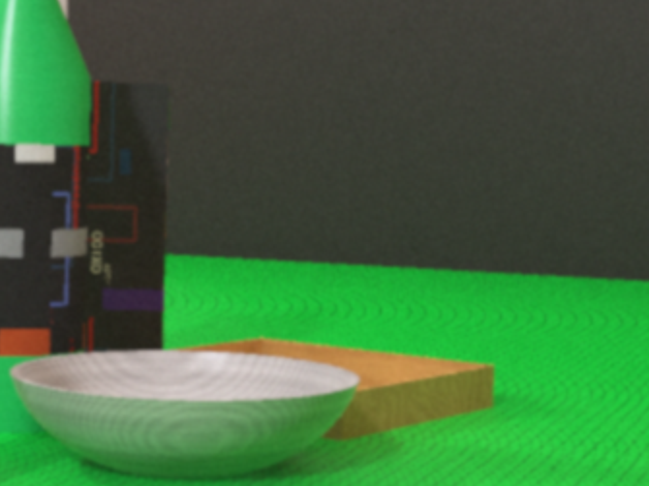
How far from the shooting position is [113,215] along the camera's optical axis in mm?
1042

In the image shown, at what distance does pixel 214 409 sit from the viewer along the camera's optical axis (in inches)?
29.37

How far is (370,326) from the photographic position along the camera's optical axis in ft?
4.76

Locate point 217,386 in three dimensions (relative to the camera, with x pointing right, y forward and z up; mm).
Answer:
(-55, 897, -75)

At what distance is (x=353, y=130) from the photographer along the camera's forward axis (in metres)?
2.12

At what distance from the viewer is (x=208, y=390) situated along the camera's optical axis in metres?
0.90

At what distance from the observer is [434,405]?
3.210ft

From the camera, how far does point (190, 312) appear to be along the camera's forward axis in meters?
1.51

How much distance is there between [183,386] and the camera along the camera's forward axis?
2.944 feet

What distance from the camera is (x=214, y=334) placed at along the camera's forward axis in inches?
53.52
